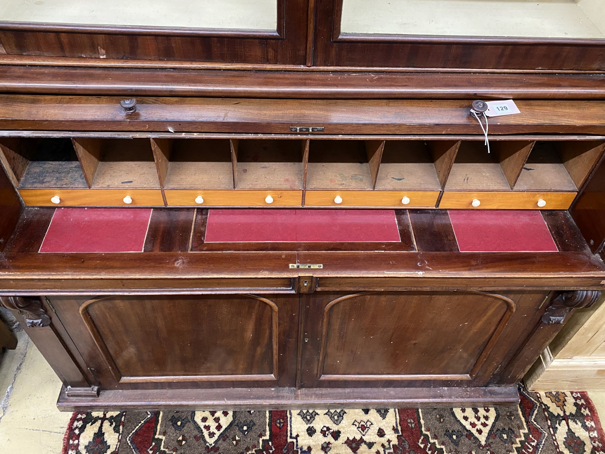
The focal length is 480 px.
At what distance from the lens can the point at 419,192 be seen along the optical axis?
125 centimetres

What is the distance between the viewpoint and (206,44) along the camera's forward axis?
3.41 ft

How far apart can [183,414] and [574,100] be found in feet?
5.17

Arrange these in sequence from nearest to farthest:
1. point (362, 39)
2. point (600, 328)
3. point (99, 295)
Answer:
point (362, 39), point (99, 295), point (600, 328)

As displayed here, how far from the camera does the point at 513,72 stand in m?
1.11

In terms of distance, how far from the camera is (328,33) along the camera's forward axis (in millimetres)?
1026

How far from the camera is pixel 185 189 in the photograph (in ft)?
3.98

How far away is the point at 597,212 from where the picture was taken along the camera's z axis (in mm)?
1203

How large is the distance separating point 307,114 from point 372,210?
1.15 feet

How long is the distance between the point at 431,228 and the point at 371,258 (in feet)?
0.66

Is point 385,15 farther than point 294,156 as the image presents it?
No

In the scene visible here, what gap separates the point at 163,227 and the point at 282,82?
19.2 inches

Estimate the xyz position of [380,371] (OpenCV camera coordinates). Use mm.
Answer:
(264, 490, 1613)

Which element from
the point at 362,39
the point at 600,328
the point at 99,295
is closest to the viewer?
the point at 362,39

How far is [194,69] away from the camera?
108 cm

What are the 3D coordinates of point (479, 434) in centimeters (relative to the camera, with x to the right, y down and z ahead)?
(63, 75, 171)

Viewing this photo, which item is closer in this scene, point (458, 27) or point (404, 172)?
point (458, 27)

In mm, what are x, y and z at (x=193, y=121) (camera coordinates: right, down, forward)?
(-244, -236, 1069)

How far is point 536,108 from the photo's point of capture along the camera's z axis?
1.12 meters

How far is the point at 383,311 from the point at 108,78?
36.4 inches

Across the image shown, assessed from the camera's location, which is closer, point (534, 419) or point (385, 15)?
point (385, 15)

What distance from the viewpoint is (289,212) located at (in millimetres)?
1295

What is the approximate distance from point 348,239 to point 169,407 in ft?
3.15
